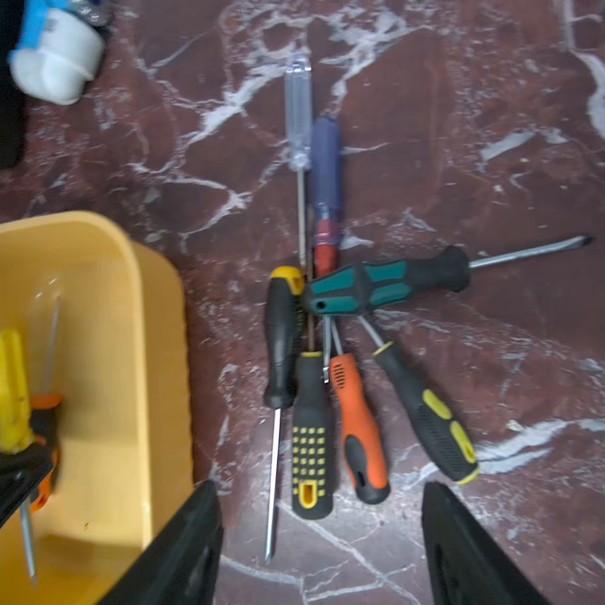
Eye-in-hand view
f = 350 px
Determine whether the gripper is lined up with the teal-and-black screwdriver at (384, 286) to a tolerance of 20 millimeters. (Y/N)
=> N
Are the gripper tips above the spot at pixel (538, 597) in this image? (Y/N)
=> Y.
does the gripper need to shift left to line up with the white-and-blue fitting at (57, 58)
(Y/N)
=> Y
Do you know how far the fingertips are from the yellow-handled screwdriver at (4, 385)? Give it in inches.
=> Distance is 8.2 inches.
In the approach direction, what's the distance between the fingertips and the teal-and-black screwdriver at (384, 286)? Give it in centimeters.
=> About 12.3 centimeters.
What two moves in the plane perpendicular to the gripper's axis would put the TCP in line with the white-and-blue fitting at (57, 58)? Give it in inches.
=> It's 8.0 inches left and 5.0 inches up in the gripper's frame.
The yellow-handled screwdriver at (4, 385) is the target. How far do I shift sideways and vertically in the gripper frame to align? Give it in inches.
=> You'd move 7.1 inches left and 1.6 inches down.
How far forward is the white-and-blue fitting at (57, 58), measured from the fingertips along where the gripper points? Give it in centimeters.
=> Still 25.1 centimeters.
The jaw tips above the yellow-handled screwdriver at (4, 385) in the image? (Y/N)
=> N.
